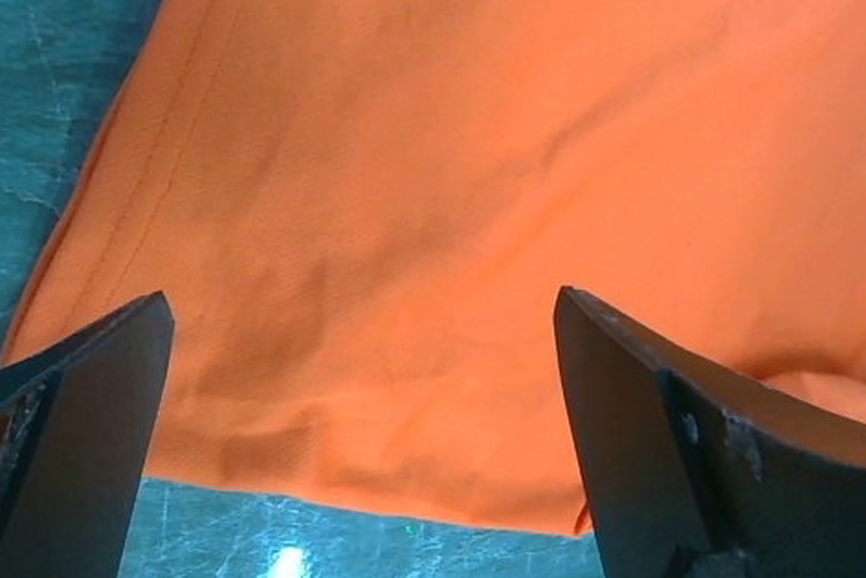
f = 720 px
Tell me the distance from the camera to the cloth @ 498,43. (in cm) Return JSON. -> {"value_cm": 21.0}
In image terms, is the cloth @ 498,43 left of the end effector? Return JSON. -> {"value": false}
